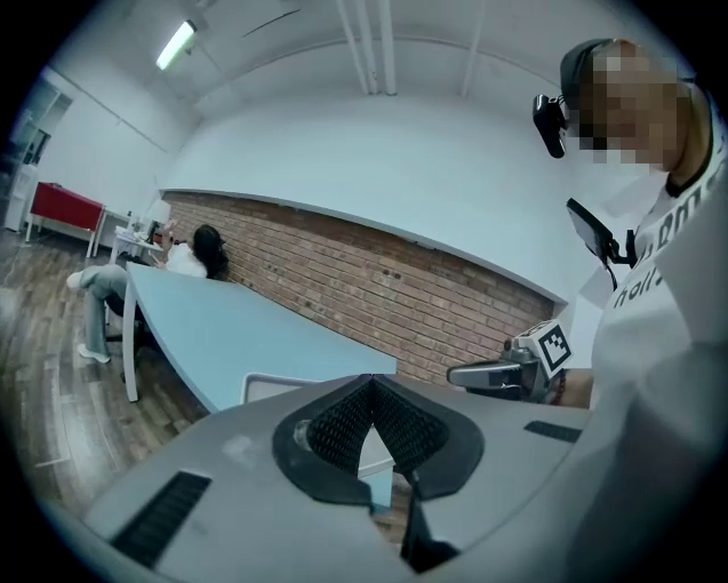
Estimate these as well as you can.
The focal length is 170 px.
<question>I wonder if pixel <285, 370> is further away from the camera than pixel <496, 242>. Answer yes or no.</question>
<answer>No</answer>
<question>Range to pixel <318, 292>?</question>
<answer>108.1 cm</answer>
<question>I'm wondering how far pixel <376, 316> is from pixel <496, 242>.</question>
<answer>81.3 cm</answer>
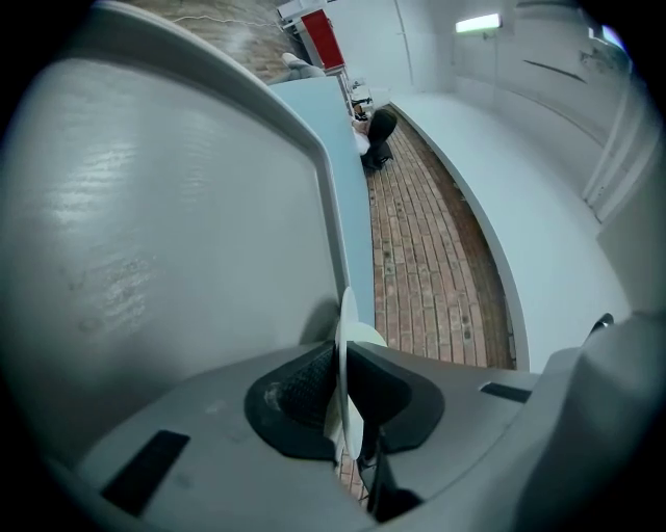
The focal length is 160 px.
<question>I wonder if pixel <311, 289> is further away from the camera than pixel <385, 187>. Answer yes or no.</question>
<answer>No</answer>
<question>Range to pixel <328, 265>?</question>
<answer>17.8 cm</answer>
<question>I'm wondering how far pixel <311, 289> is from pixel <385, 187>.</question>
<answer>126.8 cm</answer>
